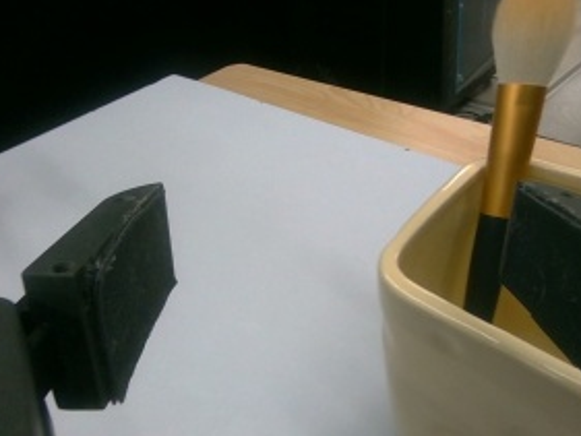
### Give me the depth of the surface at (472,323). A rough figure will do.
Roughly 0.12 meters.

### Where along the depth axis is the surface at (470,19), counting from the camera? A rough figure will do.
Roughly 1.57 meters.

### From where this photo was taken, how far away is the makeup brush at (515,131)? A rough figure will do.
Roughly 0.15 meters.

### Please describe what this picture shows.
Two black gripper fingers are seen above a white surface on a wooden table, with a soft-bristled brush standing in a glossy cream-coloured container on the right.

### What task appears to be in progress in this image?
The gripper appears to be either placing an item into a container or removing one from it.

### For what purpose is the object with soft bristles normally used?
Applying makeup or powder

